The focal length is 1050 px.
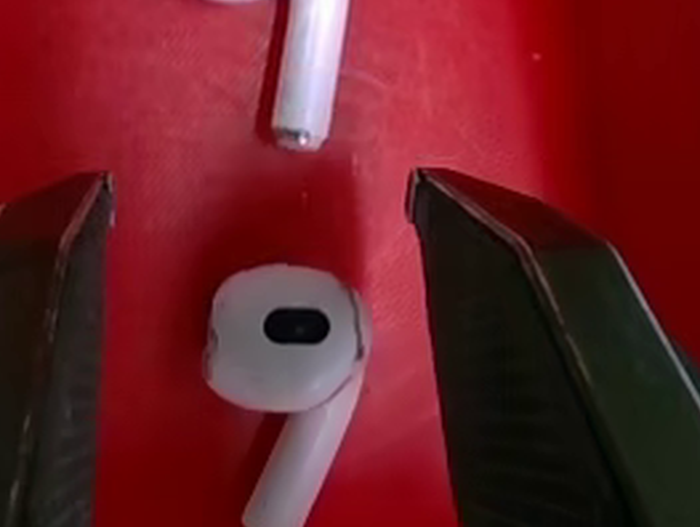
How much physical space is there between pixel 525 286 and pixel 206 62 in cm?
5.9

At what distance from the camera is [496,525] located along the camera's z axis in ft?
0.27

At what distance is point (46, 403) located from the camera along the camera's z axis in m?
0.06

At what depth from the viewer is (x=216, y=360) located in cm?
11.9

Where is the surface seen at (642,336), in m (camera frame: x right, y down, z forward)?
(0.018, 0.004, 0.072)

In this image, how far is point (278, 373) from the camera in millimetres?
120

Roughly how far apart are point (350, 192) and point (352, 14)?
0.071 ft

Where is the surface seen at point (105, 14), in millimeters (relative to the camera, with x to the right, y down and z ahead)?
(-28, -29, 118)

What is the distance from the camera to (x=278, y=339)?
0.12m

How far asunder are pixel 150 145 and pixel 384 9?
0.03 metres

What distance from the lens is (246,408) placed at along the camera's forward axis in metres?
0.13

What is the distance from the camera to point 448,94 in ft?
0.43

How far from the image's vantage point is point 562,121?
0.14m

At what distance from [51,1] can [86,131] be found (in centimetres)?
1.6

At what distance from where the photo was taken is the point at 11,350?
66 millimetres

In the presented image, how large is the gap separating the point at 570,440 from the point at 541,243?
0.052 ft

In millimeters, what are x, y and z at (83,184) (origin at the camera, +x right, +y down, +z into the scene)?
(-24, -7, 92)
